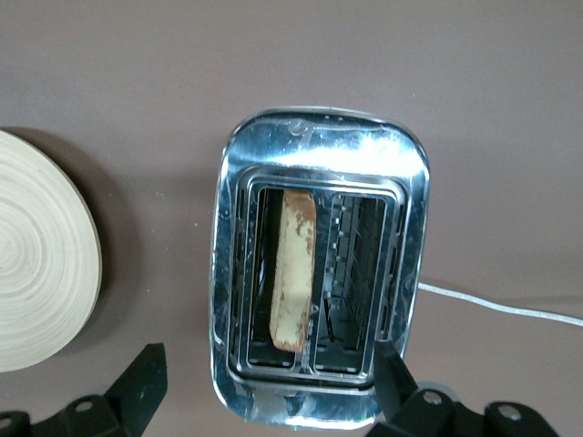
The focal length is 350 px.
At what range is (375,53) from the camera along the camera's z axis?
39.3cm

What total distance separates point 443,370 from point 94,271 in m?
0.455

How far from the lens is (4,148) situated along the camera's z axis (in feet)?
1.272

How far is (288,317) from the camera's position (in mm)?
217

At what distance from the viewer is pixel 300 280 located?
0.214 metres

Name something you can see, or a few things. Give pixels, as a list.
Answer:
- white cord (502, 308)

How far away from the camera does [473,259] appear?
43.4 cm

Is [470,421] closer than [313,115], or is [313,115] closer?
[470,421]

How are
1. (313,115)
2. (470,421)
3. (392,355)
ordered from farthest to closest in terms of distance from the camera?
(313,115)
(392,355)
(470,421)

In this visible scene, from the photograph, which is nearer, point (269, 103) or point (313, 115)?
point (313, 115)

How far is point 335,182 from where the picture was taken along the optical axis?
0.243 m

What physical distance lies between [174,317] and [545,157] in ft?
1.626

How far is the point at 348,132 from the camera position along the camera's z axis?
0.781 ft

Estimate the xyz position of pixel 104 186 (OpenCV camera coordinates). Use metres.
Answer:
(-0.232, -0.041, 0.428)

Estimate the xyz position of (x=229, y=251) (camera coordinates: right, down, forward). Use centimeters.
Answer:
(-4.7, 2.3, 25.4)

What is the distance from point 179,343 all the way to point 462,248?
382mm

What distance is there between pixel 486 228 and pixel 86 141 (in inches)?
19.49

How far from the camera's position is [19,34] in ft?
1.305
